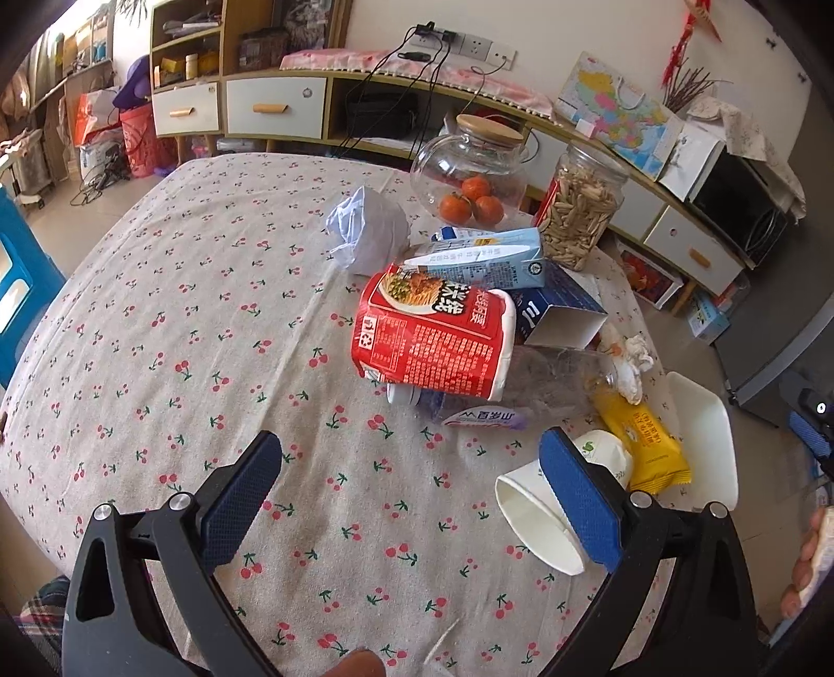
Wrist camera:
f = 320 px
Would the camera flash's light be stronger by the time it reached the red noodle cup at pixel (427, 332) than at the jar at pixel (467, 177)?
Answer:
yes
If the camera swivels sideways, in which direction, left or right, is the blue box at pixel (554, 316) lost before it is ever centred?
Answer:
left
For the paper cup at pixel (560, 553) to come early in a sideways sweep across the picture, which side should the sweep start on, right or left?
Answer:
right
To switch this shot from landscape to portrait, suppose you rotate it a quarter turn to the right, clockwise. Would the paper cup at pixel (560, 553) then sit below or above the red noodle cup at pixel (427, 332)?
Answer:
below
Scanning this photo from bottom to top, which of the paper cup at pixel (560, 553) or the jar do you reach last?
Answer:
the jar
Would a stick that only spans the distance from the camera to the paper cup at pixel (560, 553) be long enough to touch the jar from the camera?
Answer:
no
